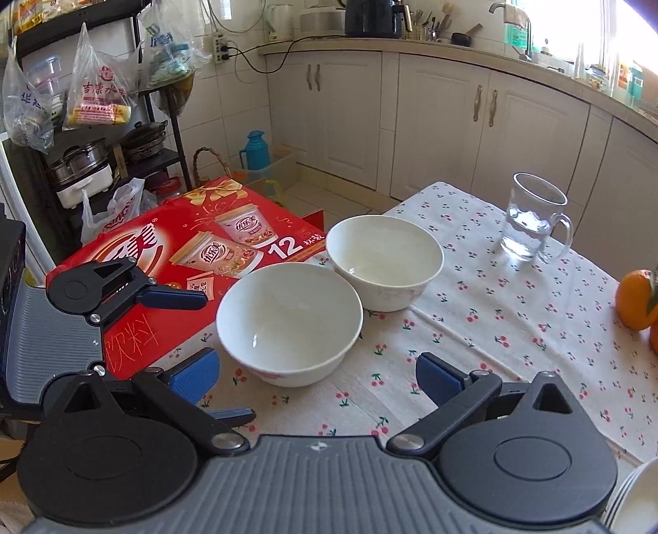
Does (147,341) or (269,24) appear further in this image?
(269,24)

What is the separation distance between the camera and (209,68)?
1.215 metres

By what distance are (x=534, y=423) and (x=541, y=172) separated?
112.2cm

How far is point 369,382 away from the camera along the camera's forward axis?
237 mm

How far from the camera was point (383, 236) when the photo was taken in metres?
0.316

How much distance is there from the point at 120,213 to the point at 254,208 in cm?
60.9

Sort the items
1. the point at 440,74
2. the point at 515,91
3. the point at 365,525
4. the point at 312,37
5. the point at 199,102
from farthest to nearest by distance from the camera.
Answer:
the point at 199,102, the point at 312,37, the point at 440,74, the point at 515,91, the point at 365,525

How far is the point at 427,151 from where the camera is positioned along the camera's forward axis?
1.116 meters

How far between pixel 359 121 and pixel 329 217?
49.6 cm

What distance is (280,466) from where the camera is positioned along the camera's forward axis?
0.047 metres

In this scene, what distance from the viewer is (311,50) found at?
3.809 ft

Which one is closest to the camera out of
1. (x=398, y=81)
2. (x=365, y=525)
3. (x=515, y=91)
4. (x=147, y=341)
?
(x=365, y=525)

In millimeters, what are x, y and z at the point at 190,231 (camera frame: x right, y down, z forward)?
(-203, -80, 450)

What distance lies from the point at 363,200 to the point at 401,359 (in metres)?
1.365

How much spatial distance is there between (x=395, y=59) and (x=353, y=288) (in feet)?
3.837

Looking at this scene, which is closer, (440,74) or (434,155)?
(440,74)

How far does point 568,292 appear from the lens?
0.299 metres

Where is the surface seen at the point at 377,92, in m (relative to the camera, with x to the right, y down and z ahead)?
(0.250, -0.808, 1.103)

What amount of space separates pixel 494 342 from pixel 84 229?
1.158 meters

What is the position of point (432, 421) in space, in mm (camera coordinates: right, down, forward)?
(29, 35, 68)

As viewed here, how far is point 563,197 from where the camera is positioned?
0.950 feet

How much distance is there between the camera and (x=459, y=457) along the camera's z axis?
0.163ft
